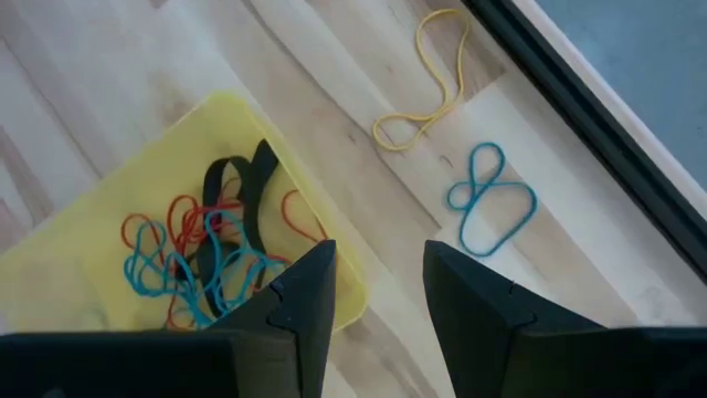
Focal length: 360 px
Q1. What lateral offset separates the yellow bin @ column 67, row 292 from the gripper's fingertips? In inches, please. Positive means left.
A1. +11.2

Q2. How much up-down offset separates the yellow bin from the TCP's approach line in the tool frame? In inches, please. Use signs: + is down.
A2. +5.9

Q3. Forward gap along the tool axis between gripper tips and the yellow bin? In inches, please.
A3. 7.6

